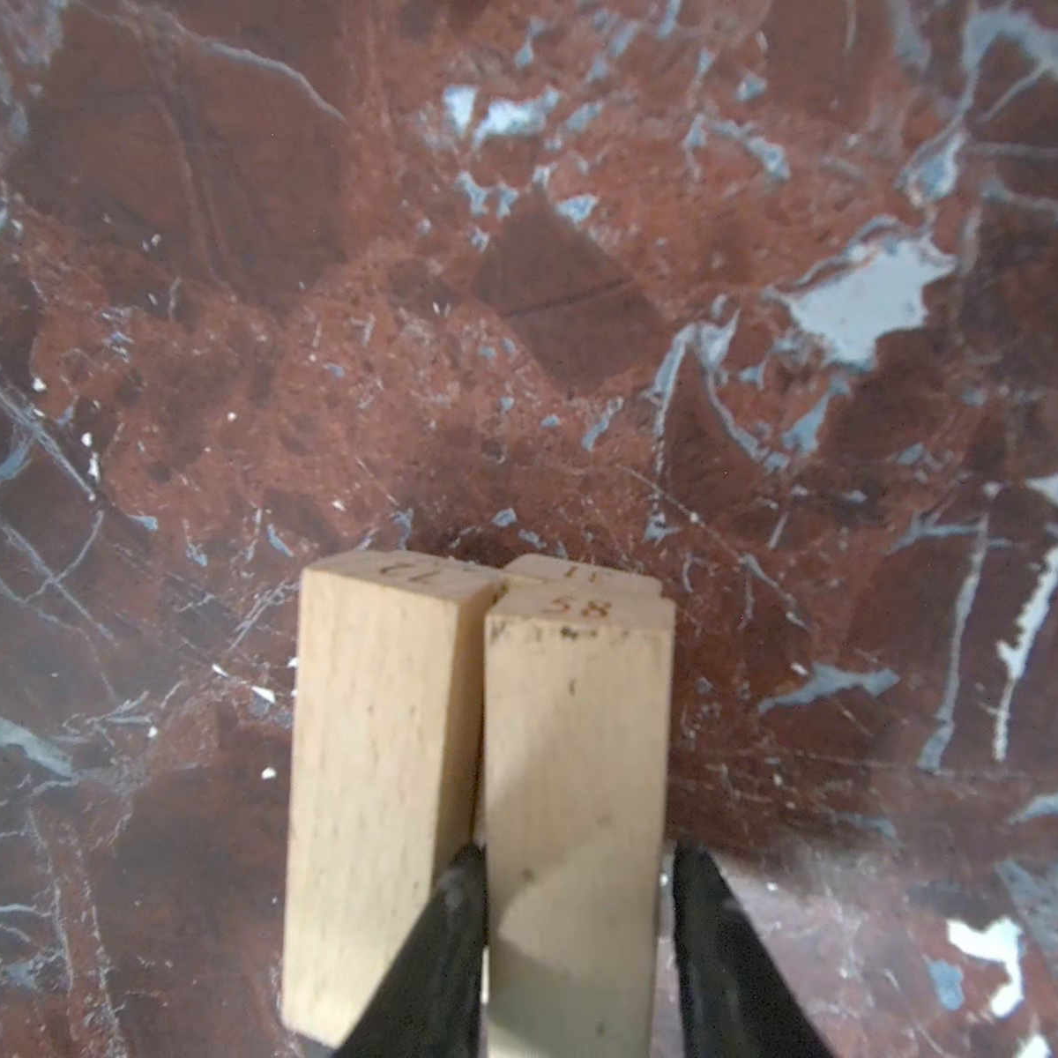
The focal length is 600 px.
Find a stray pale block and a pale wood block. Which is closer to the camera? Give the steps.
Stray pale block: at (574, 575), depth ≈ 9.8 cm
Pale wood block: at (574, 651), depth ≈ 7.5 cm
Depths: 7.5 < 9.8
Answer: pale wood block
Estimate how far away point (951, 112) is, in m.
0.083
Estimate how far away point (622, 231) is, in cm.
9.6
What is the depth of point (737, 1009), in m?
0.062
